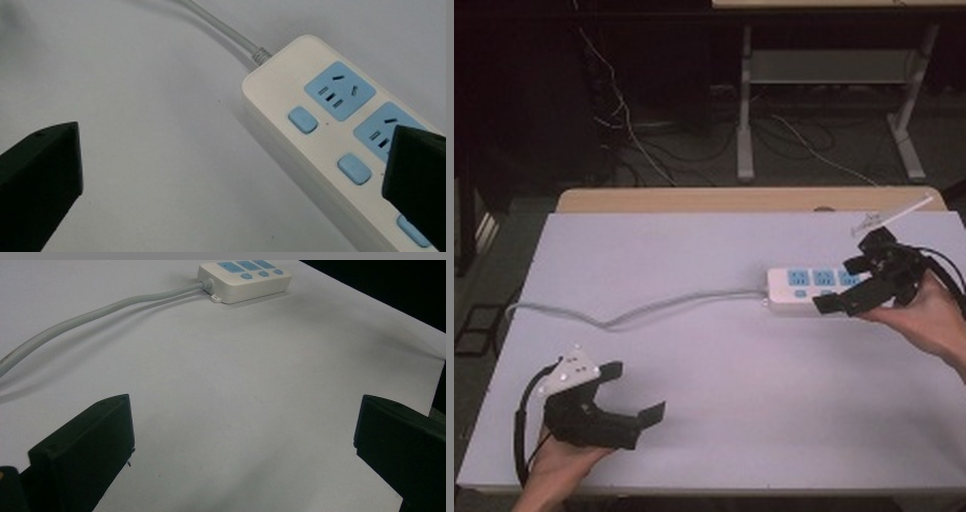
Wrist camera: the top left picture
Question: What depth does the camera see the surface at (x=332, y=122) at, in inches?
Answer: 8.1 inches or so.

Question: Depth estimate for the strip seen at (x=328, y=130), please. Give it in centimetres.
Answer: 20.5 centimetres.

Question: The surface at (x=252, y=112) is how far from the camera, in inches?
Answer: Roughly 9.0 inches.

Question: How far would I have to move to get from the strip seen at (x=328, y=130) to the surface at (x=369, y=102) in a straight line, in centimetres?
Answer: Straight line: 3.4 centimetres.

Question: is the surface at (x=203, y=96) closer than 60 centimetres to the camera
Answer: Yes

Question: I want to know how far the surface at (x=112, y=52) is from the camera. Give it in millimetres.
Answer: Maybe 285 millimetres.

